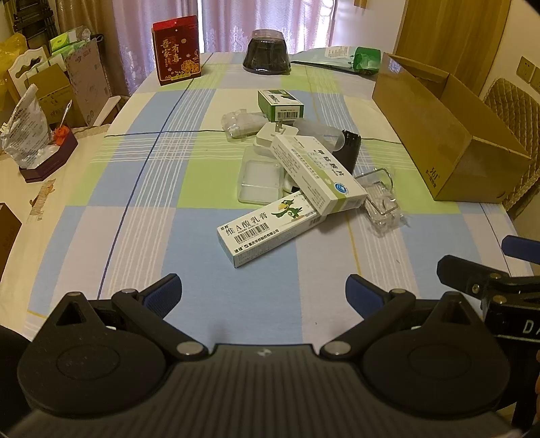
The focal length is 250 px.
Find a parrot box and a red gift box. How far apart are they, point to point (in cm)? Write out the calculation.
Parrot box: pixel (261, 230), depth ≈ 25.8 cm
Red gift box: pixel (175, 37), depth ≈ 43.3 cm
Difference in the image plane ≈ 45.8 cm
Depth difference = 43.3 - 25.8 = 17.5 cm
Total distance = sqrt(difference in the image plane^2 + depth difference^2) = sqrt(45.8^2 + 17.5^2) = 49.0 cm
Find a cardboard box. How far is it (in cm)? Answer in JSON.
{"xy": [465, 155], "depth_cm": 25.7}
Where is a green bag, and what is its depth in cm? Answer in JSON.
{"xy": [346, 58], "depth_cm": 59.2}
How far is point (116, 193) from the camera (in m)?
0.314
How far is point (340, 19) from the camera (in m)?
1.073
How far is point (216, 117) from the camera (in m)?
0.433
